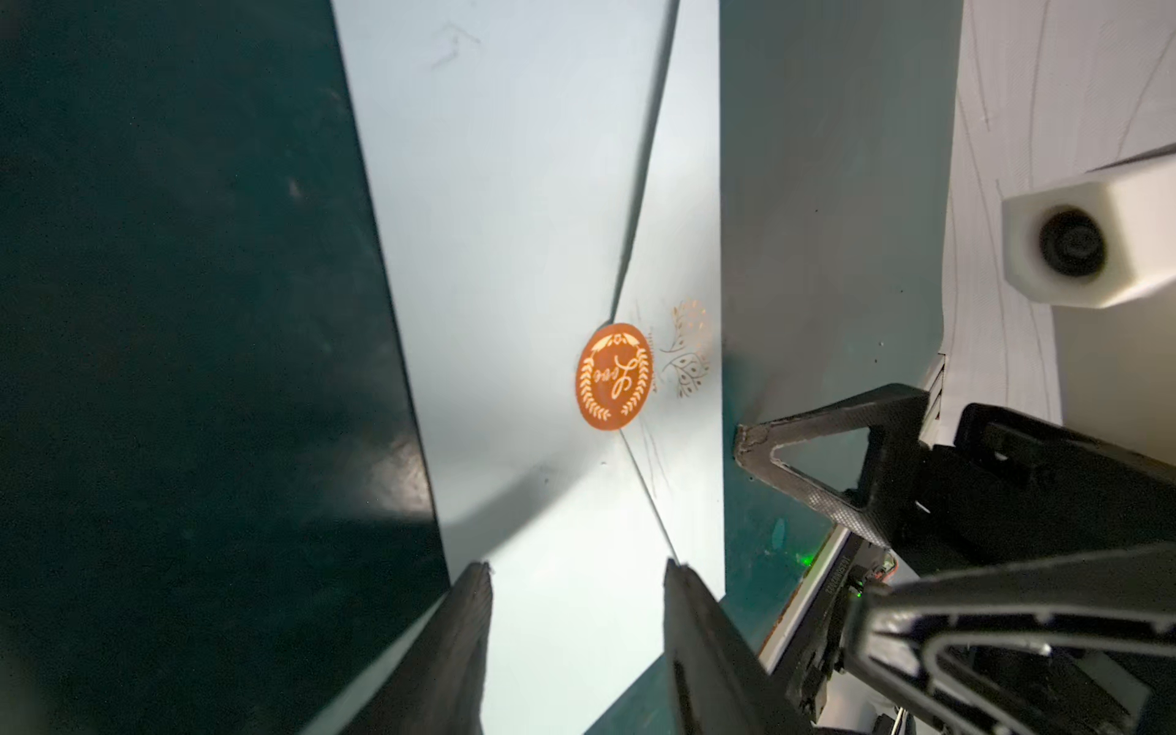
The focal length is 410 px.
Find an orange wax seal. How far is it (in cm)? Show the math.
Position in the image: (614, 369)
Edge pixels: (614, 324), (614, 429)
Size in pixels = 429 − 324 = 105 px
Actual size ≈ 3.0 cm
Depth = focal length × actual size ÷ size in pixels = 410 × 3.0 ÷ 105 = 11.7 cm
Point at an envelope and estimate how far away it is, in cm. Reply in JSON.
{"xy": [504, 103], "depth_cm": 8.7}
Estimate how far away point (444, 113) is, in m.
0.08
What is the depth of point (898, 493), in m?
0.18
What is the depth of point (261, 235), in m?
0.07
